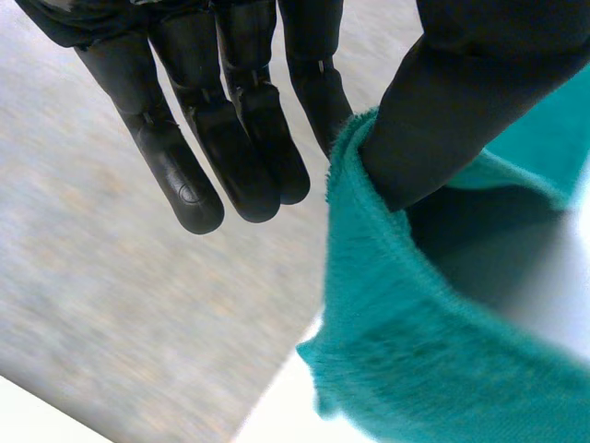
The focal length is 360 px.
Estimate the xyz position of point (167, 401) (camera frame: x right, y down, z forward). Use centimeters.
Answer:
(-20.7, 28.4, 57.9)

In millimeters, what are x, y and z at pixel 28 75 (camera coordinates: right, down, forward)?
(-410, -229, 549)

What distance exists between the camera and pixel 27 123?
0.547m

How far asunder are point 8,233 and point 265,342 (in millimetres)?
429

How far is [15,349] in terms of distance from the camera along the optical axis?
540 mm

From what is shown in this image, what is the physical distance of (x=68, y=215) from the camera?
1.825 ft

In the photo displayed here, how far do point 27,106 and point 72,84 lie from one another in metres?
0.074

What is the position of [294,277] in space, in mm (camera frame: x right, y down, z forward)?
(-2, 90, 619)

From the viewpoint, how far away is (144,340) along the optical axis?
57.4 cm

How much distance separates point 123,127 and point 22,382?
0.417 m

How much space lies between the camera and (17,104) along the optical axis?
21.48 inches

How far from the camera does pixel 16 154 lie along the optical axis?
54.4cm

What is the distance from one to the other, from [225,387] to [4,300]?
0.361 m

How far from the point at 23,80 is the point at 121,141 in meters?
0.165

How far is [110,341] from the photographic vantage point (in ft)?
1.852

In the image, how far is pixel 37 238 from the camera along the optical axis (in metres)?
0.547

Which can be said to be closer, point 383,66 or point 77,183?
point 77,183

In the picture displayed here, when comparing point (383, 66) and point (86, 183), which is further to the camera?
point (383, 66)

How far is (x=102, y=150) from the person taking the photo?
0.567 meters

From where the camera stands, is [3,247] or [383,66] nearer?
[3,247]

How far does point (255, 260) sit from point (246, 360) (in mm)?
167
